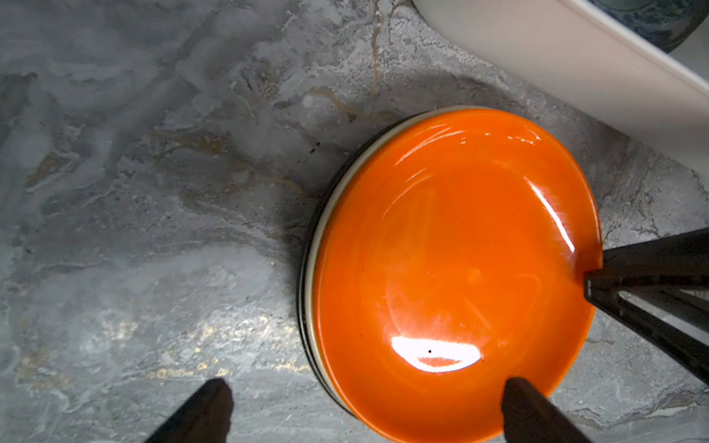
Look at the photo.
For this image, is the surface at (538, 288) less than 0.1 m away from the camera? no
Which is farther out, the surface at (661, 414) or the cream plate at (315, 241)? the surface at (661, 414)
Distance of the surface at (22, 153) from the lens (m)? about 0.125 m
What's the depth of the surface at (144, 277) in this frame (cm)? about 14.5 cm
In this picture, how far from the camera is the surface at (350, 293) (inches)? about 5.9 in
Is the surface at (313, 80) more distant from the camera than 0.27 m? no
